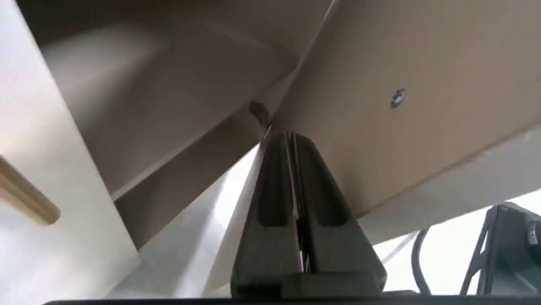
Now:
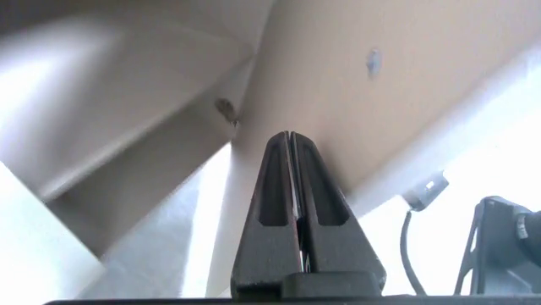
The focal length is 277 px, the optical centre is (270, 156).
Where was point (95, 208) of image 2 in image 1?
[133, 205]
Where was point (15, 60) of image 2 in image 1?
[86, 68]
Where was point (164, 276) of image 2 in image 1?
[189, 271]
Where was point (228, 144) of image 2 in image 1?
[257, 146]
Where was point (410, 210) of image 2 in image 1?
hidden
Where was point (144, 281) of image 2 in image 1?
[170, 275]
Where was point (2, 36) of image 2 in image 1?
[73, 43]
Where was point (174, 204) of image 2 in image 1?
[200, 201]
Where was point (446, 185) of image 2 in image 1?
hidden
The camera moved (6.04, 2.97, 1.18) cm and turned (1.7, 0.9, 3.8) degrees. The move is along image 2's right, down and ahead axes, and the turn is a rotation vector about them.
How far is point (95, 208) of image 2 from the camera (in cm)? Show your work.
In image 1: (133, 205)
Lens distortion: small
With the camera's turn undone = (133, 205) rotated by (-1.7, -0.9, -3.8) degrees = (131, 223)
Disparity in x = 131 - 95 = 36 px
Pixels from centre = 131 - 270 = -139 px
Depth = (focal length * move right - pixels from centre * move ahead) / disparity = (277 * 6.04 - (-139) * 1.18) / 36 = (1673.08 - (-164.02)) / 36 = 1837.1 / 36 = 51.0 cm
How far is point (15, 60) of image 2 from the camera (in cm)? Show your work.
In image 1: (86, 68)
Lens distortion: small
With the camera's turn undone = (86, 68) rotated by (-1.7, -0.9, -3.8) degrees = (76, 89)
Disparity in x = 76 - 15 = 61 px
Pixels from centre = 76 - 270 = -194 px
Depth = (focal length * move right - pixels from centre * move ahead) / disparity = (277 * 6.04 - (-194) * 1.18) / 61 = (1673.08 - (-228.92)) / 61 = 1902 / 61 = 31.2 cm
